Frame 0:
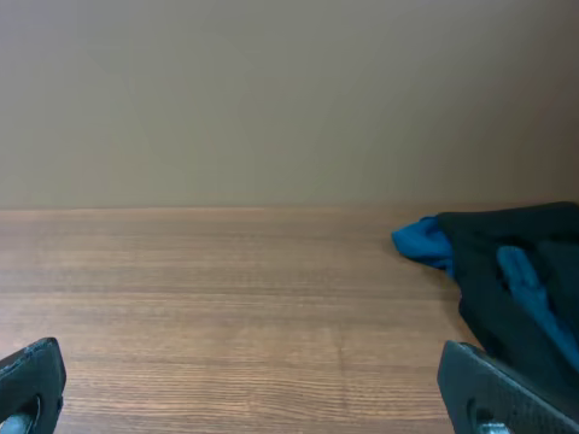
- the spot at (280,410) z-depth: 11.7 in
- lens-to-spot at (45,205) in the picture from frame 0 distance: 24.1 in
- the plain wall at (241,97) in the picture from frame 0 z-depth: 21.4 in
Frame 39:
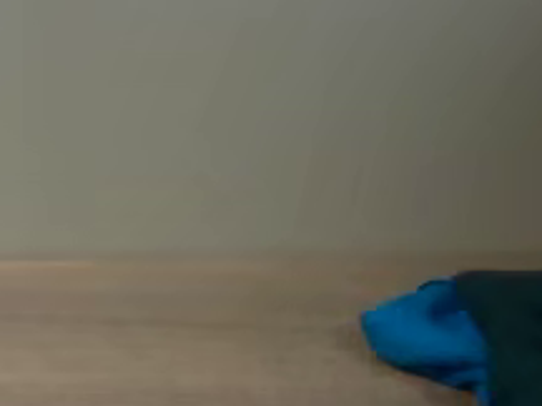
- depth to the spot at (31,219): 23.4 in
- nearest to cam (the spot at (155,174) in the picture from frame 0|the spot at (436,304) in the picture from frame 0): the spot at (436,304) in the picture from frame 0
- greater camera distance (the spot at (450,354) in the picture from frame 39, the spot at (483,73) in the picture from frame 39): the spot at (483,73) in the picture from frame 39
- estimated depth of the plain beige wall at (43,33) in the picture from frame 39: 21.3 in
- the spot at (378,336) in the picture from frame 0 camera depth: 14.6 in
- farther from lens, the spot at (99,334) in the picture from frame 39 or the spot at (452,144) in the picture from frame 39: the spot at (452,144) in the picture from frame 39
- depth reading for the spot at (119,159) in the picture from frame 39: 23.1 in
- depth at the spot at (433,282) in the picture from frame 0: 17.9 in
